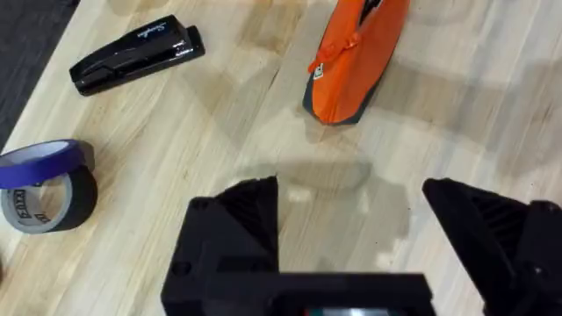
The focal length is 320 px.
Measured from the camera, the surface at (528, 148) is 39.5 cm away.
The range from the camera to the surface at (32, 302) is 42.2 cm.
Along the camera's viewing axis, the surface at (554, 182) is 38.7 cm out.
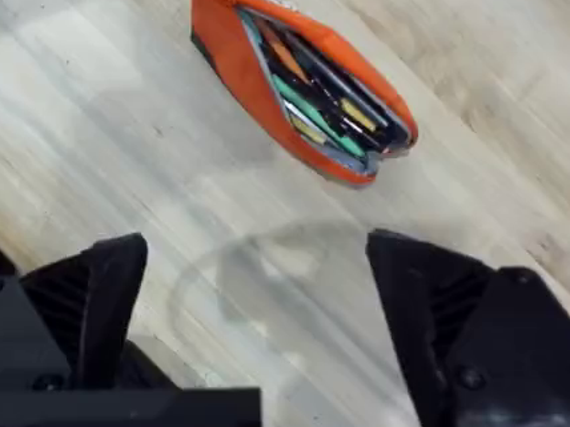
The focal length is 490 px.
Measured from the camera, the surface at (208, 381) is 48.1 cm away.
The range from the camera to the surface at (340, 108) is 41.1 cm.
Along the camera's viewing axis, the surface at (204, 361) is 48.0 cm out.
